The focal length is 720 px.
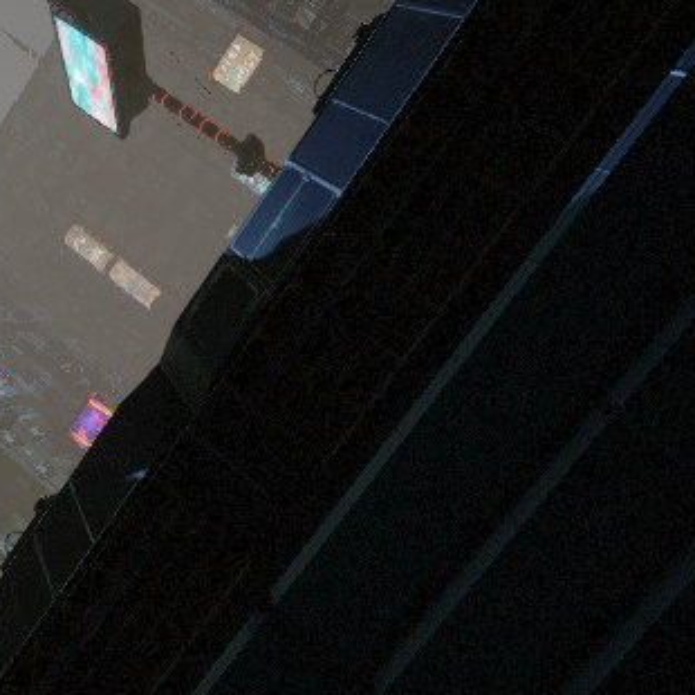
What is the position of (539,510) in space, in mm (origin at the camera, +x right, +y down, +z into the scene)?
(1229, 1074, 5118)

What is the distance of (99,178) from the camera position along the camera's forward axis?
66.4 meters

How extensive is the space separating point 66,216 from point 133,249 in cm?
733

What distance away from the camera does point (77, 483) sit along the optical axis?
666cm

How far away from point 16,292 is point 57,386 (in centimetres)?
1465

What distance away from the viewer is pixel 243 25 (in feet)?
155

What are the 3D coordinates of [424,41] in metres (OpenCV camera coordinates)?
(0.58, -2.45, 5.81)

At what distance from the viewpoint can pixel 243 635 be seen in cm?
548

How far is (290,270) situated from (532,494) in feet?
8.03

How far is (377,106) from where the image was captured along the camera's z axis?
5889mm

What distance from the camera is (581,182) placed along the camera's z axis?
17.9ft

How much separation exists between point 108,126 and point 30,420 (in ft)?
110

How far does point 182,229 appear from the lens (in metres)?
65.9

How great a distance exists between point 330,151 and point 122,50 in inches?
519

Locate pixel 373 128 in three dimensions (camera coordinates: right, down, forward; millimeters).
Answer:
(175, -1768, 5823)

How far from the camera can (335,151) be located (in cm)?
602

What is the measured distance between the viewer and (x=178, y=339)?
6530 mm

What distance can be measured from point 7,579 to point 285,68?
4235cm
